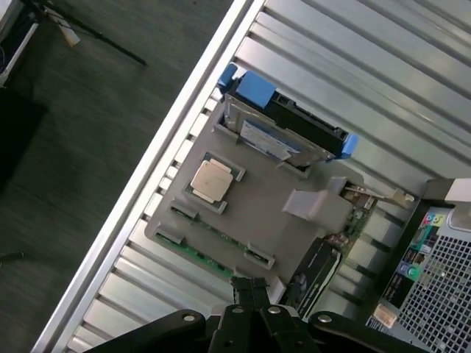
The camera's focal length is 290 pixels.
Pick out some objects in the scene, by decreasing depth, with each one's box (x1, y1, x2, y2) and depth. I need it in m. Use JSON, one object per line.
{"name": "gray plastic tray", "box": [145, 104, 363, 283], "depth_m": 0.373}
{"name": "green RAM stick", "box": [171, 207, 270, 265], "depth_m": 0.355}
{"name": "green RAM stick", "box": [157, 233, 233, 277], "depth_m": 0.351}
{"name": "hard drive", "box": [222, 71, 354, 170], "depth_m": 0.233}

